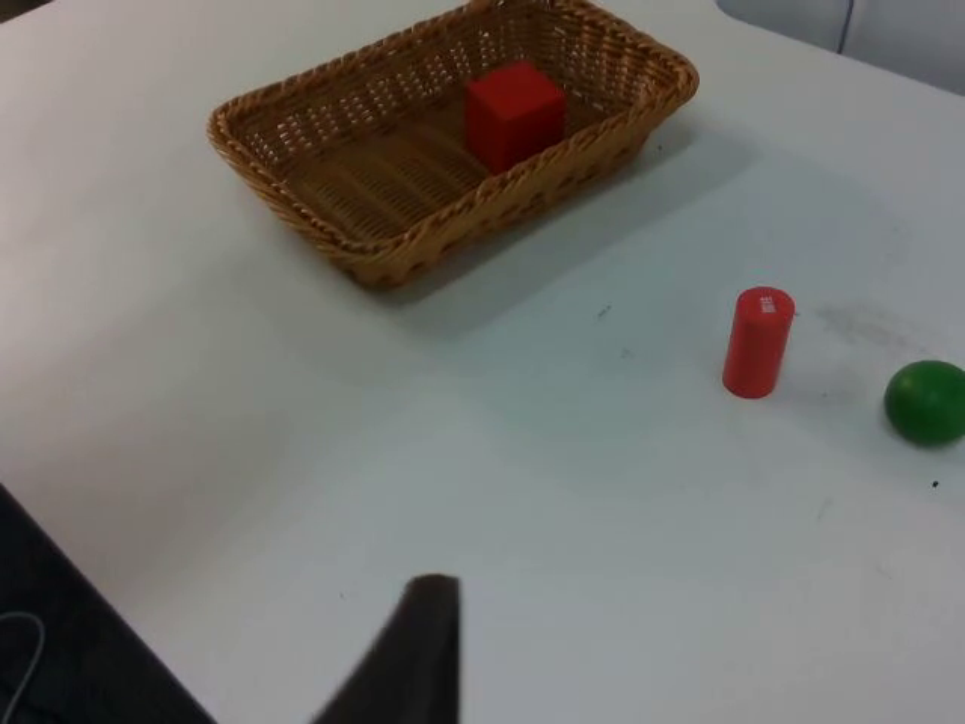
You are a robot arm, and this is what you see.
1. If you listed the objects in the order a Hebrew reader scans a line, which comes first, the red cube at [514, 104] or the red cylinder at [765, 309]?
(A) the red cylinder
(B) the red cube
(A)
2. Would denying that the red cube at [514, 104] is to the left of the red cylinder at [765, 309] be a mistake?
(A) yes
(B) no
(A)
